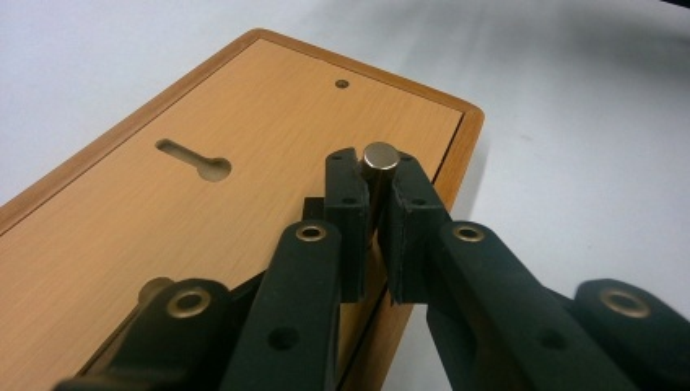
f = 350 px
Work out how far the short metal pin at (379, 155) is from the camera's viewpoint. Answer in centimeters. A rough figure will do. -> The short metal pin at (379, 155) sits about 9 cm away.
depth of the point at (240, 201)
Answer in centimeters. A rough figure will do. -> That's 12 cm.
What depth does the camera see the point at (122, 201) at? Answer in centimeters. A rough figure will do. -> 11 cm or so.
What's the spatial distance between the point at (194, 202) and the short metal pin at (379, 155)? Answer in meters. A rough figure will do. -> About 0.07 m apart.
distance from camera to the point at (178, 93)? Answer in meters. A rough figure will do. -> The depth is 0.15 m.
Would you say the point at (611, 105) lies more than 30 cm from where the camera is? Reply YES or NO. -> NO
